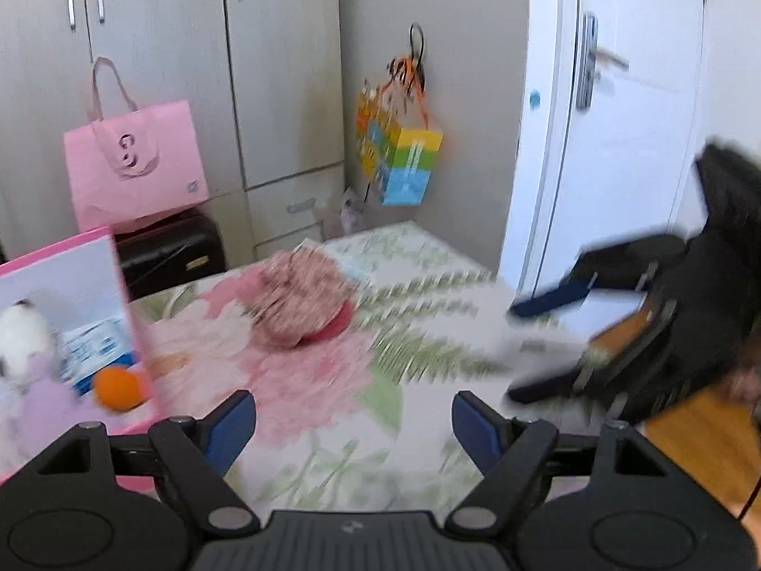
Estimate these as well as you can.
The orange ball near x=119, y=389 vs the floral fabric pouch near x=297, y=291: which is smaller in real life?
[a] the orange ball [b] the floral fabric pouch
[a]
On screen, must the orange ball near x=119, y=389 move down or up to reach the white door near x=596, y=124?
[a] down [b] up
[b]
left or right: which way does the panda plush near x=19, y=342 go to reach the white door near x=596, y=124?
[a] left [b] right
[b]
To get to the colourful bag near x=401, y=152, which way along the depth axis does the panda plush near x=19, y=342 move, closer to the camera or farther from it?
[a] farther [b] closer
[a]
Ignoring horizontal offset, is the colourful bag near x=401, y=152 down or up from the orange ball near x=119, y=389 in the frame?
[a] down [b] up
[b]
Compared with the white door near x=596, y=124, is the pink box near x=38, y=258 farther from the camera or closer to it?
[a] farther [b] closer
[b]
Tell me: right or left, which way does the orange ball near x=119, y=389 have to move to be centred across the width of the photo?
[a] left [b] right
[b]
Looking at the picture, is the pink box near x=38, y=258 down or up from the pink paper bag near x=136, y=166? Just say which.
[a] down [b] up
[a]
